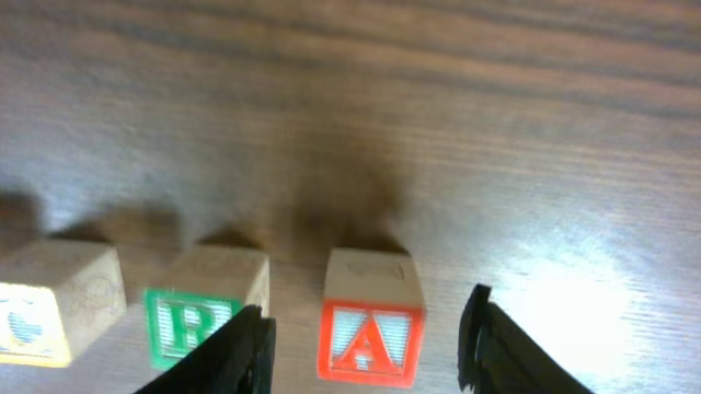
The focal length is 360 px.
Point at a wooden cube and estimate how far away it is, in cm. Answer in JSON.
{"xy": [61, 286], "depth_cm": 11.1}
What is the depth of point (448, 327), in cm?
14.0
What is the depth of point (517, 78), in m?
0.110
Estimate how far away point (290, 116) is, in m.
0.116
